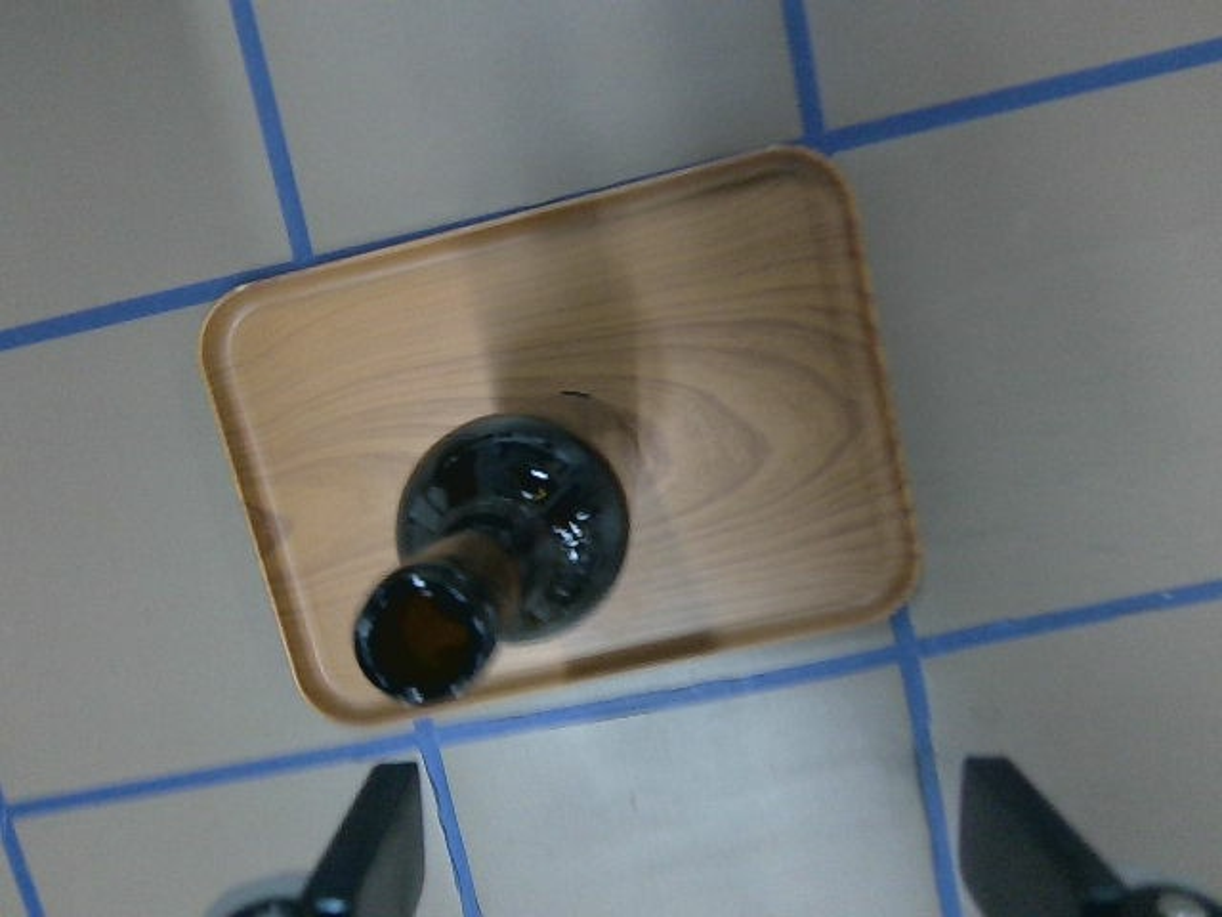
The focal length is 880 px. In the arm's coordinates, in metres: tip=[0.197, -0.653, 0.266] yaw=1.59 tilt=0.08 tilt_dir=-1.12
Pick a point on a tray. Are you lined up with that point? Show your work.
Tray: pixel (697, 297)
Spot straight below the gripper: (680, 506)
Offset right in the picture ≈ 0.009 m
Offset up in the picture ≈ 0.099 m
Picture right, in the arm's axes = (cos(yaw), sin(yaw)) = (cos(1.59), sin(1.59)) = (-0.019, 1.000)
Picture up, in the arm's axes = (-sin(yaw), cos(yaw)) = (-1.000, -0.019)
Move = offset right × picture right + offset up × picture up = 0.009 × (-0.019, 1.000) + 0.099 × (-1.000, -0.019) = (-0.099, 0.007) m
Goal = tip + move = (0.197, -0.653) + (-0.099, 0.007) = (0.098, -0.646) m
Length of the move = √((-0.099)² + 0.007²) = 0.099 m
Lined up (within 0.02 m)? 0.099 ≥ 0.02, so no
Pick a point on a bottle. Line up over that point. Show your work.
Bottle: pixel (510, 533)
Spot straight below the gripper: (680, 506)
Offset right in the picture ≈ -0.043 m
Offset up in the picture ≈ 0.031 m, after correcting for the viewing angle (in raw pixels, the point is below the landing spot)
Picture right, in the arm's axes = (cos(yaw), sin(yaw)) = (cos(1.59), sin(1.59)) = (-0.019, 1.000)
Picture up, in the arm's axes = (-sin(yaw), cos(yaw)) = (-1.000, -0.019)
Move = offset right × picture right + offset up × picture up = -0.043 × (-0.019, 1.000) + 0.031 × (-1.000, -0.019) = (-0.030, -0.044) m
Goal = tip + move = (0.197, -0.653) + (-0.030, -0.044) = (0.167, -0.697) m
Length of the move = √((-0.030)² + (-0.044)²) = 0.053 m
Lined up to begin with (within 0.02 m)? 0.053 ≥ 0.02, so no
